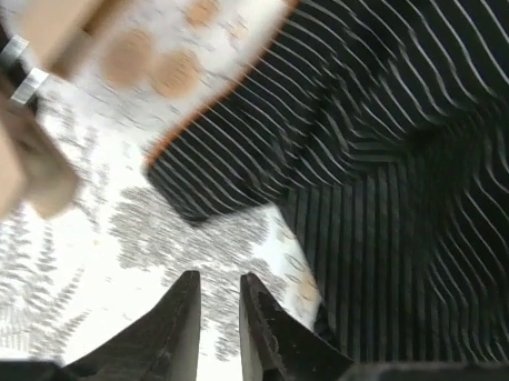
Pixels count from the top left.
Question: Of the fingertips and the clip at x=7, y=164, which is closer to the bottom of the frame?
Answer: The fingertips are nearer the bottom of the frame than the clip at x=7, y=164.

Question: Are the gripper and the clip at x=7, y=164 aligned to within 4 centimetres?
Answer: No.

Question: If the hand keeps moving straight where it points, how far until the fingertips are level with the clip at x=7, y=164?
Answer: The axial distance from the jaws to the clip at x=7, y=164 is 2.0 centimetres.

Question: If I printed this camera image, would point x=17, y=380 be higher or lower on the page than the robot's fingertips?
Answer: In the camera image, point x=17, y=380 appears lower than the robot's fingertips.

